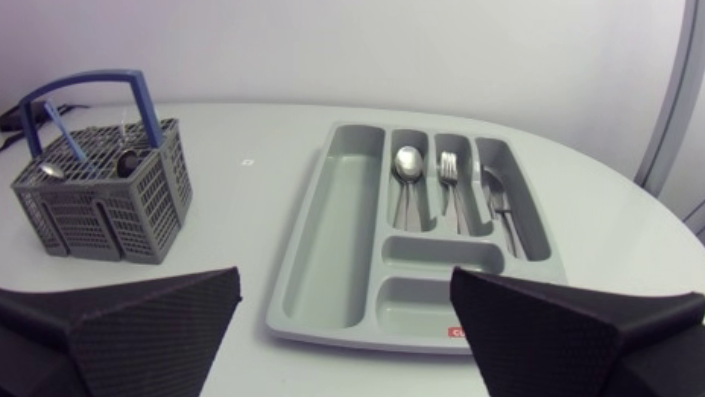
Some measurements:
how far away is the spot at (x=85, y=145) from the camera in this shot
The depth is 34.9 cm.
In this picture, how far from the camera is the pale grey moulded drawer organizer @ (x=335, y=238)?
Roughly 40.3 cm.
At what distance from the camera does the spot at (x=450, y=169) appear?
Its depth is about 51.0 cm.
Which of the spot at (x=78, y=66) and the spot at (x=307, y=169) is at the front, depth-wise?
The spot at (x=307, y=169), I think.
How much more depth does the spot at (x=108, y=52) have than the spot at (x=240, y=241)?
My estimate is 31.8 cm.
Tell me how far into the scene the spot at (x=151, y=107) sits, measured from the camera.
The depth is 31.9 cm.
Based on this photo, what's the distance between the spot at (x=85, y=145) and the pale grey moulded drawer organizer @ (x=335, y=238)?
They're about 35.1 cm apart.
